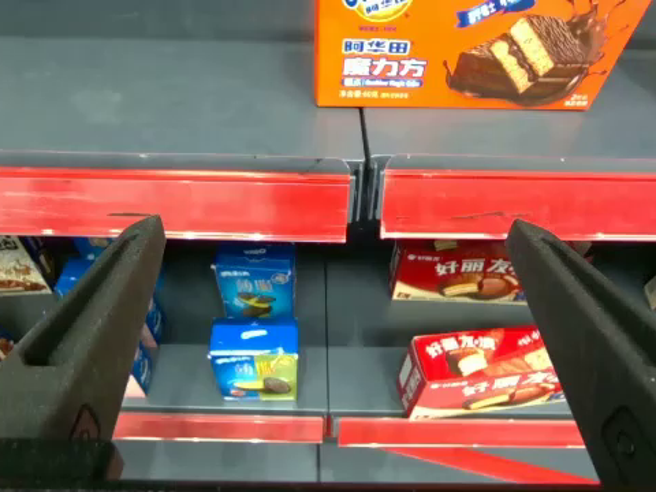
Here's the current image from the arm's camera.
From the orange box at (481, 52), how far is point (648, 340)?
8.5 inches.

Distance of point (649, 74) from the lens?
12.8 inches.

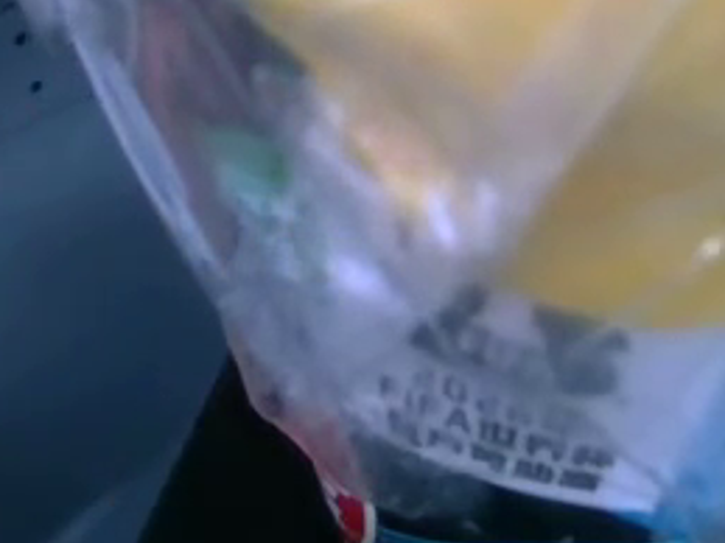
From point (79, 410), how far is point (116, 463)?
0.9 inches.

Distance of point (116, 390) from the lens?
12.2 inches.

